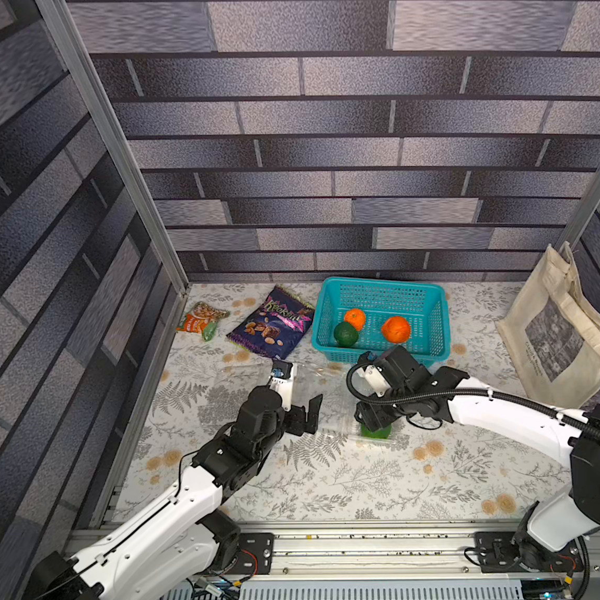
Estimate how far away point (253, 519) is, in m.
0.804
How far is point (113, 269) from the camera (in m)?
0.915
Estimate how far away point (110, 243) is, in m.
0.899
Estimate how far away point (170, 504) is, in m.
0.509
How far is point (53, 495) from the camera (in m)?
0.726
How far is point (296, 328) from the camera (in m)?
1.058
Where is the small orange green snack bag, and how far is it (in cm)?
(203, 319), 109.1 cm
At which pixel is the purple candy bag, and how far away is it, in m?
(275, 327), 1.055 m
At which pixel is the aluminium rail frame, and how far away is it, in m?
(387, 575), 0.752 m
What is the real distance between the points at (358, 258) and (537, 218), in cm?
53.4
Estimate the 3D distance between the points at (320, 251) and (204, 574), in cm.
86.0
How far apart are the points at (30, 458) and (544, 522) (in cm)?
88.2
